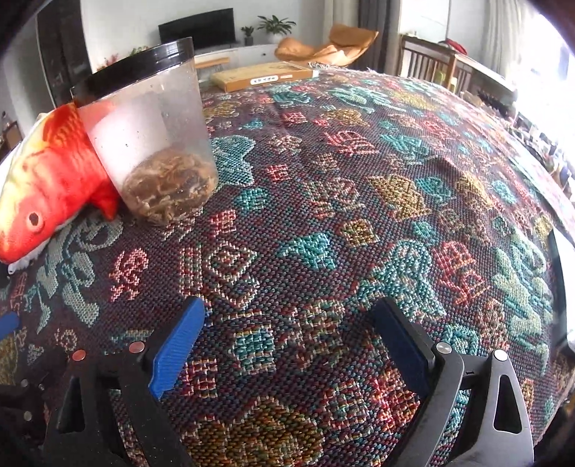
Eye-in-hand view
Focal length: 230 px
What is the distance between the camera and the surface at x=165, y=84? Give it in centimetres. Roughly 9.2 centimetres.
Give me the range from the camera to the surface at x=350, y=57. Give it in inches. Roughly 58.8 inches.
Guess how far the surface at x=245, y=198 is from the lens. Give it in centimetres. Roughly 16.9 centimetres.
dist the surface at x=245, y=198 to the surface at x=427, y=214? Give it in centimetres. Roughly 14.3 centimetres.
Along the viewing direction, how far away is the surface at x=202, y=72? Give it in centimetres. Roughly 197.8 centimetres.
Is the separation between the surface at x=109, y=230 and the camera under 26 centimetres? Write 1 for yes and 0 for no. 1
